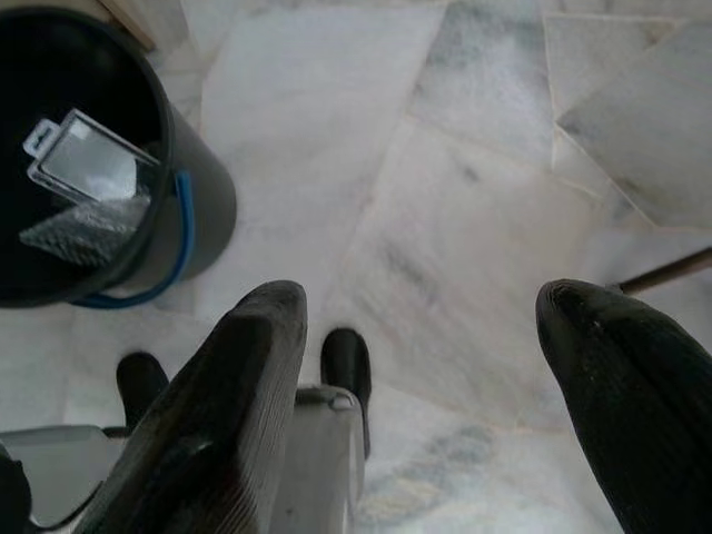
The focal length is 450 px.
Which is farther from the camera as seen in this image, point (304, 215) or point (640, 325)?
point (304, 215)

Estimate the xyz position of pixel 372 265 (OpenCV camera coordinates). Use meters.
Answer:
(0.032, 0.008, 0.680)

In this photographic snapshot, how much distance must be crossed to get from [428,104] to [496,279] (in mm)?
287

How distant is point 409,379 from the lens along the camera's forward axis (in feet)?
2.162

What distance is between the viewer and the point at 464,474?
64.2 cm

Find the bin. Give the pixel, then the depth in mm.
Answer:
(95,167), 609 mm

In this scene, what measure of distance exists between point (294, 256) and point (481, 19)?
46.6cm

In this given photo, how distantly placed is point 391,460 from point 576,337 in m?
0.626

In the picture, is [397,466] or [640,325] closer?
[640,325]

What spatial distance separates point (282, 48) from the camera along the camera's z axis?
71.2 cm

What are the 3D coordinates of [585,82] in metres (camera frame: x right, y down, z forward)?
(0.360, -0.270, 0.691)

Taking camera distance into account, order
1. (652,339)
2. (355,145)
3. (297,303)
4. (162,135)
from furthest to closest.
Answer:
(355,145) > (162,135) > (297,303) > (652,339)

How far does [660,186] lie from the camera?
2.240ft

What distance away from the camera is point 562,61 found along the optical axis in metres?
0.693

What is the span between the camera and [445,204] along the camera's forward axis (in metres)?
0.687

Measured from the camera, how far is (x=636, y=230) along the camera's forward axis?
69.0 cm

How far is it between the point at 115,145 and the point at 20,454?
401mm

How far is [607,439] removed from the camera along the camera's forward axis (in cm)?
7.4
